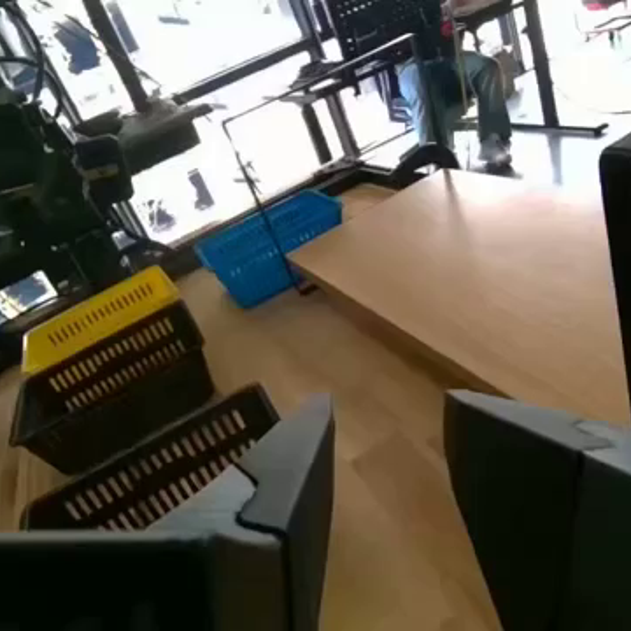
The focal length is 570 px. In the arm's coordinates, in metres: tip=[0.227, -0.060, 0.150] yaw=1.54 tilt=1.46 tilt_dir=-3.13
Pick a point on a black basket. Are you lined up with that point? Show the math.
Black basket: at (127, 402)
Spot straight below the gripper: below the picture
Error right in the picture ≈ -0.225 m
Error up in the picture ≈ 0.262 m
Picture right, in the arm's axes = (cos(yaw), sin(yaw)) = (cos(1.54), sin(1.54)) = (0.031, 1.000)
Picture up, in the arm's axes = (-sin(yaw), cos(yaw)) = (-1.000, 0.031)
Move = error right · picture right + error up · picture up = -0.225 · (0.031, 1.000) + 0.262 · (-1.000, 0.031) = (-0.269, -0.217) m
New position = tip + move = (0.227, -0.060) + (-0.269, -0.217) = (-0.042, -0.277) m
Length of the move = √((-0.269)² + (-0.217)²) = 0.346 m
Lined up (within 0.02 m)? 0.346 ≥ 0.02, so no
